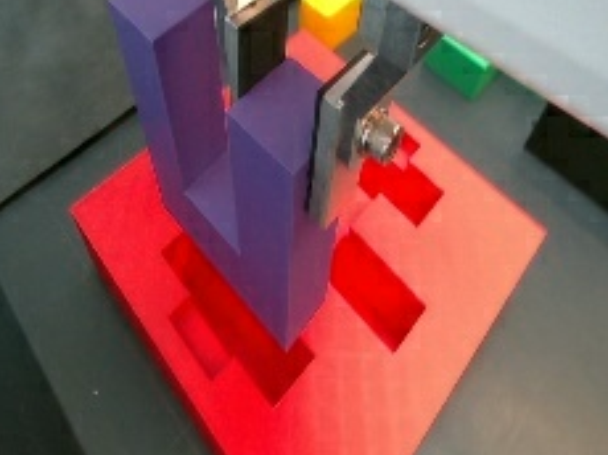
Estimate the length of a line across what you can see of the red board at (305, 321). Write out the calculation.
Physical span ≈ 23.7 cm
Endpoints: (186, 399), (501, 195)
Span in the image = √((501 - 186)² + (399 - 195)²) = 375 px
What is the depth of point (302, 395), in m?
0.227
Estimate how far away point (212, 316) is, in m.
0.300
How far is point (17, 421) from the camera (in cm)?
22.4
